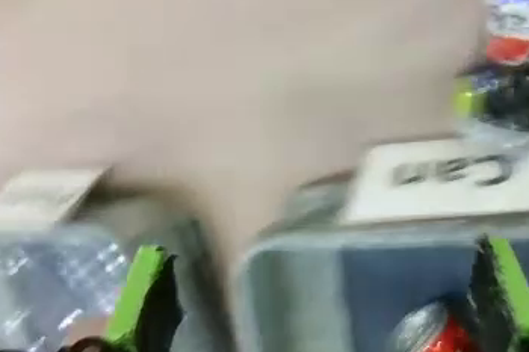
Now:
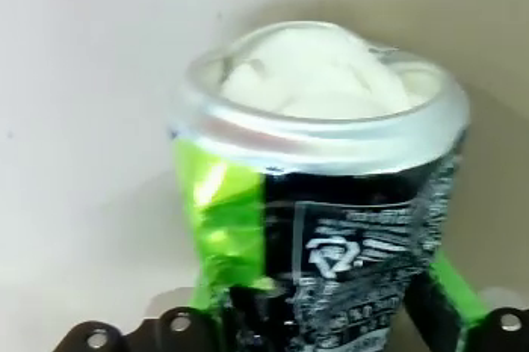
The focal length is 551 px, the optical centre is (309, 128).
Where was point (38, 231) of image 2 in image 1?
[319, 29]
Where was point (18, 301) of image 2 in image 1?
[284, 82]
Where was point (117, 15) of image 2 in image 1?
out of view
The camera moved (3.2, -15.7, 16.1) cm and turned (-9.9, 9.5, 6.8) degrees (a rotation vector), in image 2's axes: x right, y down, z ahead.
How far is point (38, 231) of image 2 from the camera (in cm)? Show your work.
Match in image 1: (319, 29)
Lens distortion: too large to triangulate
Depth by eye ≈ 17.3 cm
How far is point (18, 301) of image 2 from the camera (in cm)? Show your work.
Match in image 1: (284, 82)
Lens distortion: too large to triangulate
Depth by eye ≈ 19.2 cm
